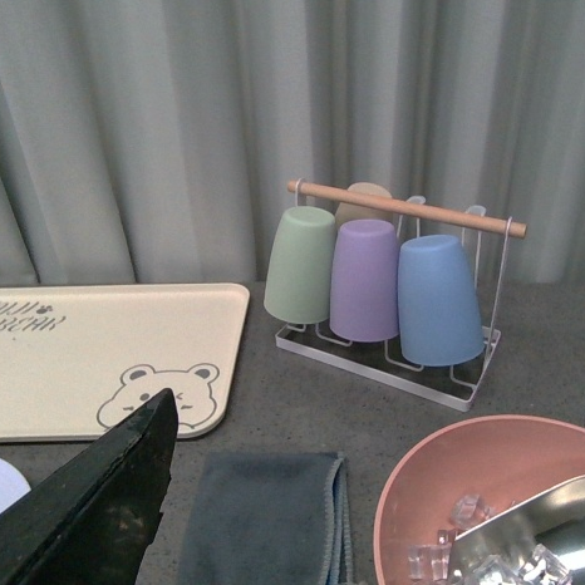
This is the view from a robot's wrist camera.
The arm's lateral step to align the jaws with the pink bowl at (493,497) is 0.106 m right.
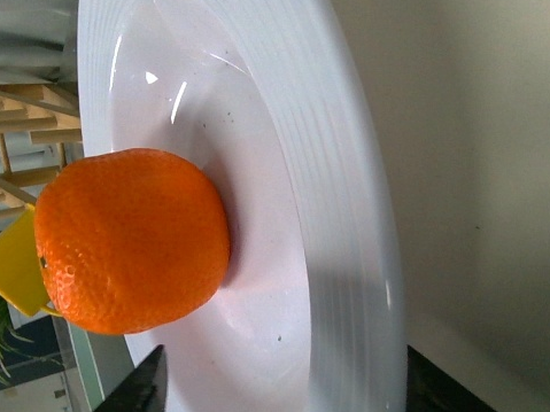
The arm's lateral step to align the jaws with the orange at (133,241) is 0.039 m left.
